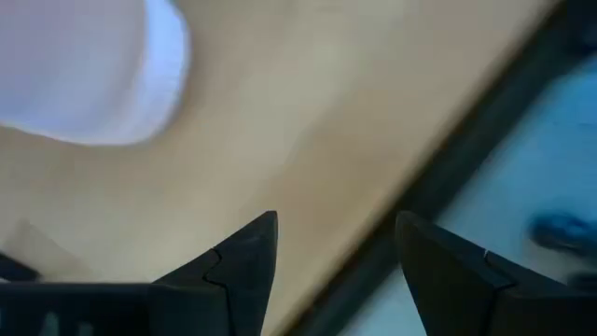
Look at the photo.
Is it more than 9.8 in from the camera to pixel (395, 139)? no
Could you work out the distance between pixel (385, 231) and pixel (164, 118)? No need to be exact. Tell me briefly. 5 in
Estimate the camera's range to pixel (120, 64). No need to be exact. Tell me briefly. Depth: 5 in.
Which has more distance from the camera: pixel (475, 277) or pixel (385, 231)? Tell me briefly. Pixel (385, 231) is the farther one.
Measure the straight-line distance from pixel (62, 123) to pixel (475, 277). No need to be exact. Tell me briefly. Around 7 in.
